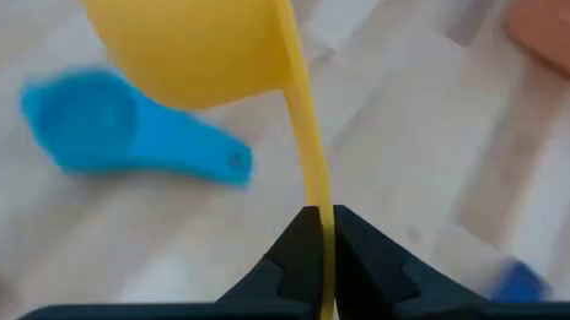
Question: What's the camera's distance to the surface at (x=456, y=280) in metres? Tell me briefly.
Answer: 0.262 metres.

Question: What's the camera's distance to the bowl at (x=179, y=15) in metres? Tell me briefly.
Answer: 0.087 metres.

Question: What's the camera's distance to the surface at (x=450, y=224) in metres? Tell me briefly.
Answer: 0.279 metres.

Question: What's the camera's distance to the surface at (x=128, y=39) in metres? Tell me briefly.
Answer: 0.092 metres.

Question: What's the camera's distance to the surface at (x=193, y=1) in metres? Tell me briefly.
Answer: 0.085 metres.

Question: What's the camera's distance to the surface at (x=251, y=74) in metres? Tell me briefly.
Answer: 0.097 metres.

